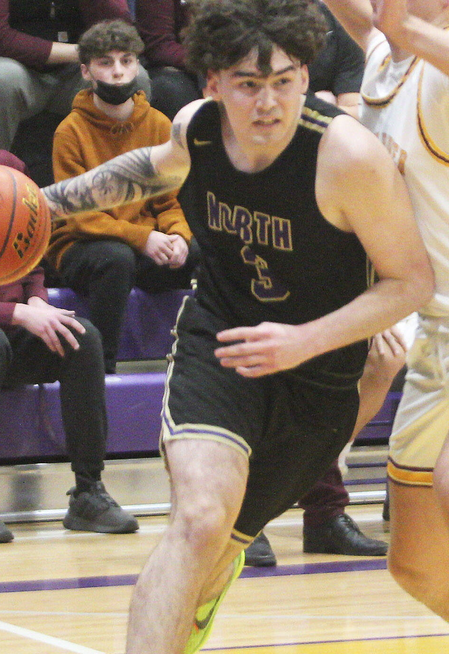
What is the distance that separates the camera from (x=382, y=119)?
5.96 m

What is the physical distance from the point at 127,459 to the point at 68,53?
216 cm

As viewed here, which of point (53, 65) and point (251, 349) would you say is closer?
point (251, 349)

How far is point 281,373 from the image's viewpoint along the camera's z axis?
5.64 meters

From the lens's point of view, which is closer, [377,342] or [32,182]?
[32,182]

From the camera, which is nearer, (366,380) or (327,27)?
(327,27)

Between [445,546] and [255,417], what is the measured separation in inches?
24.8

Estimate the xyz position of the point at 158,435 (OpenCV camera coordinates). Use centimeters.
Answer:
(-31, 52, 1247)

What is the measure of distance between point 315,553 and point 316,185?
514 cm

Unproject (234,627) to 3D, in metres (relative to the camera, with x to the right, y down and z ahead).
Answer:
(0.03, 0.91, 7.97)

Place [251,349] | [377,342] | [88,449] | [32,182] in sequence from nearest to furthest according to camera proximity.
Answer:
[251,349] < [32,182] < [377,342] < [88,449]

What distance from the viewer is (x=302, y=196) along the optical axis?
549 cm

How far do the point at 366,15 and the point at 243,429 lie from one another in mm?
1744

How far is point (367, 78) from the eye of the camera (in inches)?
244

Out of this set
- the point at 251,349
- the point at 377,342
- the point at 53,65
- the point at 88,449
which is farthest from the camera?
the point at 53,65

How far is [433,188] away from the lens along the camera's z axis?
5.64 metres

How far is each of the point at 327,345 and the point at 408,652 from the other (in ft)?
6.84

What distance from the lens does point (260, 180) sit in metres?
5.53

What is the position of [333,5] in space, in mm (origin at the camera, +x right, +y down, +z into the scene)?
(284, -834, 6803)

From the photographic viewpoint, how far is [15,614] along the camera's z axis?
8293 mm

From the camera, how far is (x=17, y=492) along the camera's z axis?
12.2 m

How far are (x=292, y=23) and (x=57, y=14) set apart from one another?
336 inches

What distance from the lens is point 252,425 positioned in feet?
17.9
